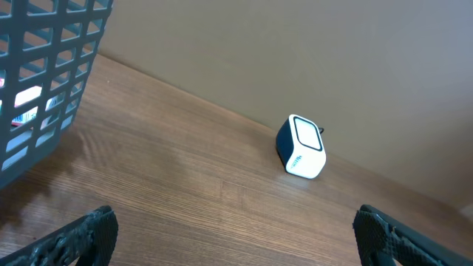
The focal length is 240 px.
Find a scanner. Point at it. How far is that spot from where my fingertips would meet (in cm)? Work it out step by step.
Where the fingertips would meet: at (235, 218), depth ≈ 9.5 cm
Scanner: at (302, 148), depth ≈ 49.4 cm
Ahead = object depth − fingertip depth = 49.4 − 9.5 = 39.9 cm
Right of the fingertips ≈ 13.5 cm
Down from the fingertips ≈ -0.3 cm
Distance = √(ahead² + right² + down²) = √(39.9² + 13.5² + (-0.3)²) = 42.1 cm
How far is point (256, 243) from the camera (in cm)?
32.1
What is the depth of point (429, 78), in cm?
61.0
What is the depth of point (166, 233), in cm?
27.1
